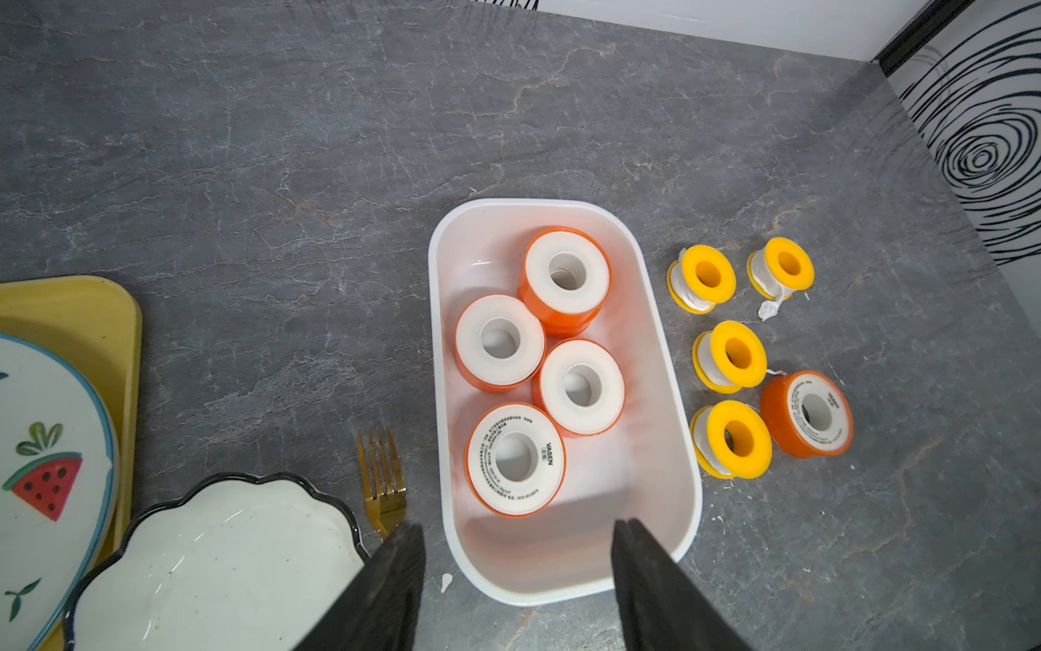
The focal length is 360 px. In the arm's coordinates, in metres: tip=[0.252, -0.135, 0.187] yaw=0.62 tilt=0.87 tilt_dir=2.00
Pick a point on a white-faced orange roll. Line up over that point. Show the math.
White-faced orange roll: at (565, 269)
Where the gripper would land: (462, 502)
Offset right in the picture ≈ 0.072 m
Offset up in the picture ≈ 0.163 m
Picture right, in the arm's axes = (cos(yaw), sin(yaw)) = (cos(0.62), sin(0.62)) = (0.814, 0.581)
Picture up, in the arm's axes = (-sin(yaw), cos(yaw)) = (-0.581, 0.814)
Move = offset right × picture right + offset up × picture up = 0.072 × (0.814, 0.581) + 0.163 × (-0.581, 0.814) = (-0.036, 0.175) m
Target = tip + move = (0.252, -0.135) + (-0.036, 0.175) = (0.216, 0.040) m
Distance to move = √((-0.036)² + 0.175²) = 0.179 m
Lined up to begin with (within 0.02 m)? 0.179 ≥ 0.02, so no
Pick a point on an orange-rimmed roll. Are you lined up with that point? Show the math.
Orange-rimmed roll: at (804, 405)
Where the gripper would land: (462, 502)
Offset right in the picture ≈ 0.310 m
Offset up in the picture ≈ 0.074 m
Picture right, in the arm's axes = (cos(yaw), sin(yaw)) = (cos(0.62), sin(0.62)) = (0.814, 0.581)
Picture up, in the arm's axes = (-sin(yaw), cos(yaw)) = (-0.581, 0.814)
Move = offset right × picture right + offset up × picture up = 0.310 × (0.814, 0.581) + 0.074 × (-0.581, 0.814) = (0.209, 0.240) m
Target = tip + move = (0.252, -0.135) + (0.209, 0.240) = (0.461, 0.105) m
Distance to move = √(0.209² + 0.240²) = 0.318 m
Lined up (within 0.02 m)? 0.318 ≥ 0.02, so no
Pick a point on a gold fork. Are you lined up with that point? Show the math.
Gold fork: at (381, 486)
Where the gripper would land: (462, 502)
Offset right in the picture ≈ -0.055 m
Offset up in the picture ≈ 0.010 m
Picture right, in the arm's axes = (cos(yaw), sin(yaw)) = (cos(0.62), sin(0.62)) = (0.814, 0.581)
Picture up, in the arm's axes = (-sin(yaw), cos(yaw)) = (-0.581, 0.814)
Move = offset right × picture right + offset up × picture up = -0.055 × (0.814, 0.581) + 0.010 × (-0.581, 0.814) = (-0.051, -0.024) m
Target = tip + move = (0.252, -0.135) + (-0.051, -0.024) = (0.201, -0.159) m
Distance to move = √((-0.051)² + (-0.024)²) = 0.056 m
Lined up (within 0.02 m)? 0.056 ≥ 0.02, so no
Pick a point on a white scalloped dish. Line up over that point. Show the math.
White scalloped dish: at (236, 563)
Where the gripper would land: (462, 502)
Offset right in the picture ≈ -0.132 m
Offset up in the picture ≈ -0.030 m
Picture right, in the arm's axes = (cos(yaw), sin(yaw)) = (cos(0.62), sin(0.62)) = (0.814, 0.581)
Picture up, in the arm's axes = (-sin(yaw), cos(yaw)) = (-0.581, 0.814)
Move = offset right × picture right + offset up × picture up = -0.132 × (0.814, 0.581) + (-0.030) × (-0.581, 0.814) = (-0.090, -0.101) m
Target = tip + move = (0.252, -0.135) + (-0.090, -0.101) = (0.162, -0.236) m
Distance to move = √((-0.090)² + (-0.101)²) = 0.135 m
Lined up to begin with (within 0.02 m)? 0.135 ≥ 0.02, so no
